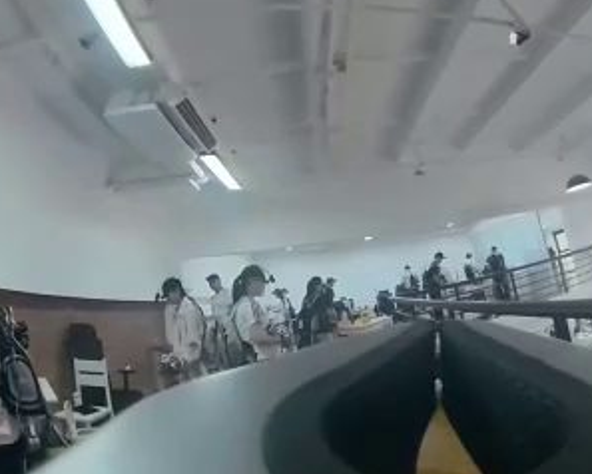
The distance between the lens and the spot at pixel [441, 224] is 489 cm.
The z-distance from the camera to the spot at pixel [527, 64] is 251 cm.
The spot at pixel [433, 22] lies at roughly 217 cm from the camera.
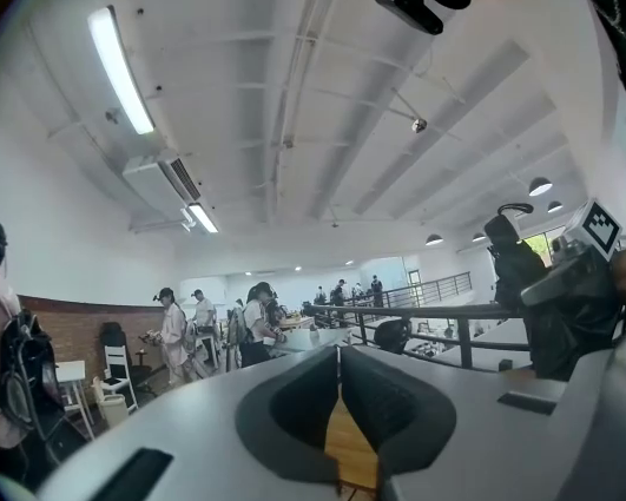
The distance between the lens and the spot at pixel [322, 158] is 295 cm.
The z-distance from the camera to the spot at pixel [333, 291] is 518 cm.
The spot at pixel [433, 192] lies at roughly 403 cm from the camera.
